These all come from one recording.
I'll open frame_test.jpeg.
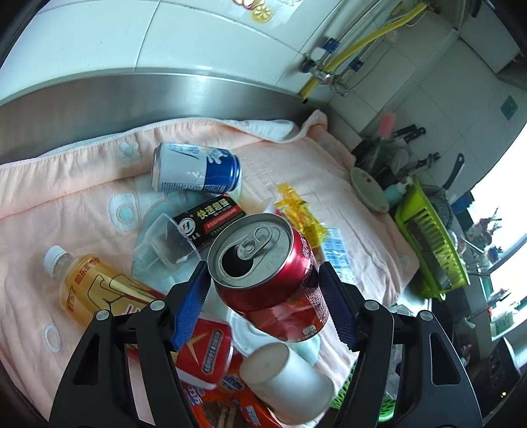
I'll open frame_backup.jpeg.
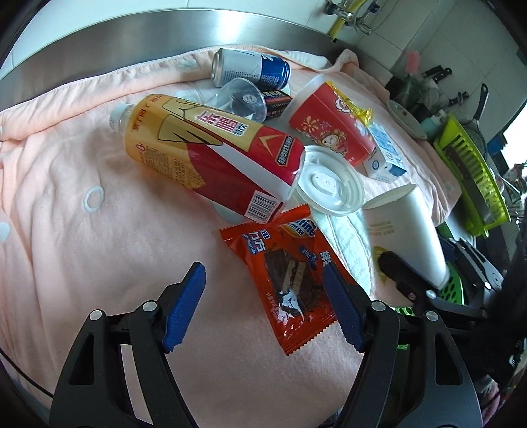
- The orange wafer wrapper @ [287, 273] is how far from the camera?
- 5.4 inches.
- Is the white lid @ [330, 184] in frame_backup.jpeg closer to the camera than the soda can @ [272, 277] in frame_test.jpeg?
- No.
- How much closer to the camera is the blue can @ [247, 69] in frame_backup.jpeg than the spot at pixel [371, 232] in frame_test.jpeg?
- 9.9 inches.
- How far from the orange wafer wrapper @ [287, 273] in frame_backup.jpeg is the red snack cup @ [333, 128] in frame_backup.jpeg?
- 6.9 inches.
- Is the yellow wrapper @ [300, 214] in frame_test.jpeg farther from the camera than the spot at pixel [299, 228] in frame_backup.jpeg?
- Yes.
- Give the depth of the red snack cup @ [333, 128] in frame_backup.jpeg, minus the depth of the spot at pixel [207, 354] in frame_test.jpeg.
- 3.9 inches.
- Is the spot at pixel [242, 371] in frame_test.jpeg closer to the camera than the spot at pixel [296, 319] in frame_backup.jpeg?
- No.
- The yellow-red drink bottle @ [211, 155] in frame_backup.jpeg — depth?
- 5.0 inches.
